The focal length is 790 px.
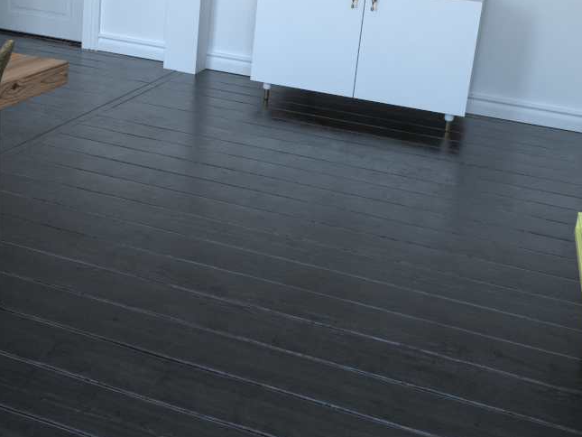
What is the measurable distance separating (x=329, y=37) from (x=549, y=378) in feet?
8.06

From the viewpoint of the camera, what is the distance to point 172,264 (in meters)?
2.64

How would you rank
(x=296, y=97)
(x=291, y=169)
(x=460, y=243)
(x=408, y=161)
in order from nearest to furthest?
(x=460, y=243), (x=291, y=169), (x=408, y=161), (x=296, y=97)

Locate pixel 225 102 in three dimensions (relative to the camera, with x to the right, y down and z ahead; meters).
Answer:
(-0.37, -0.65, 4.45)

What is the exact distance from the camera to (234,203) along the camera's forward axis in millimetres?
3152

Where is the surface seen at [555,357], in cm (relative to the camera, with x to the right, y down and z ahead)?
(74, 38, 240)

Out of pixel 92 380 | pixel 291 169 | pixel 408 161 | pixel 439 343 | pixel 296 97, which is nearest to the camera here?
pixel 92 380

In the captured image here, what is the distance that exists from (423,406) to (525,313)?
66cm

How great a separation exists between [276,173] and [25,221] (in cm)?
113

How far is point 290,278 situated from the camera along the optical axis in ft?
8.69

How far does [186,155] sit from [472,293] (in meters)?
1.47

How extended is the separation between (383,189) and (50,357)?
5.78 feet

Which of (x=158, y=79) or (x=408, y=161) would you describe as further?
(x=158, y=79)

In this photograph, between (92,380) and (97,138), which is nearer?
(92,380)

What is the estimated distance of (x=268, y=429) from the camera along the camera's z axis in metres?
1.97

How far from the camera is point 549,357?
241 cm

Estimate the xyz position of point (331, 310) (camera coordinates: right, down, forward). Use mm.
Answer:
(120, 269, 2493)

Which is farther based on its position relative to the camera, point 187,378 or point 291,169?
point 291,169

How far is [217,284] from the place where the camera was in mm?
2553

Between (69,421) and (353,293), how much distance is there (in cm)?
101

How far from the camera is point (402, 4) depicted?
409 cm

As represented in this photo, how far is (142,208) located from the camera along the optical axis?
302 centimetres

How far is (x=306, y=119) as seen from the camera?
14.1 feet
